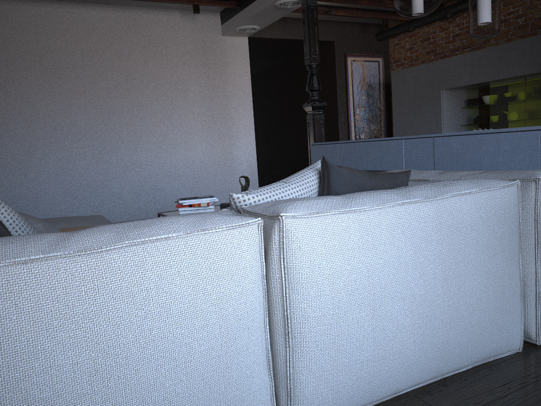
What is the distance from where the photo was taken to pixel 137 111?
6.10 meters

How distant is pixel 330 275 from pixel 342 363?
261mm

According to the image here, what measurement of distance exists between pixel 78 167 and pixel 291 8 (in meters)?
3.21

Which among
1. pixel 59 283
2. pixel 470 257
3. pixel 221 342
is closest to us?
pixel 59 283

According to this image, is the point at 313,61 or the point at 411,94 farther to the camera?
the point at 411,94

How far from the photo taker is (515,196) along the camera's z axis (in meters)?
1.70

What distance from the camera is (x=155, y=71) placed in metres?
6.16

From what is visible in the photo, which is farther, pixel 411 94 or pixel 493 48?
pixel 411 94

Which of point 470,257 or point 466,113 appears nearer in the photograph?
point 470,257

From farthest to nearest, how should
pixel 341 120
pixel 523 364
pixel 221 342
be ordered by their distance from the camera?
pixel 341 120
pixel 523 364
pixel 221 342

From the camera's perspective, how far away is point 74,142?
228 inches

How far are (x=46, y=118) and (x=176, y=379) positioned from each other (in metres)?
5.35

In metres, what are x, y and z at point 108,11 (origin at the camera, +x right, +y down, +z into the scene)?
(-2.02, -2.42, 5.84)

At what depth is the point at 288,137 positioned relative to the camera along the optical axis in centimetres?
904

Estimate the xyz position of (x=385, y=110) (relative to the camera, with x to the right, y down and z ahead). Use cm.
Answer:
(194, -161, 790)

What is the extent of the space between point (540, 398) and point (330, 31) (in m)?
6.77

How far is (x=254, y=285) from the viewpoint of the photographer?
123 centimetres

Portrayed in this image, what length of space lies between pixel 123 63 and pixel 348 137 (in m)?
3.63

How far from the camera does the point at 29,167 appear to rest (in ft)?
18.3

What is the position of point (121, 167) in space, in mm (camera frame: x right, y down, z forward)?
(-1932, -494, 6064)

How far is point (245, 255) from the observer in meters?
1.21

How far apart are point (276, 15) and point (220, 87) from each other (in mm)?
1337

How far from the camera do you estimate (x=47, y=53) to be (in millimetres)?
5574
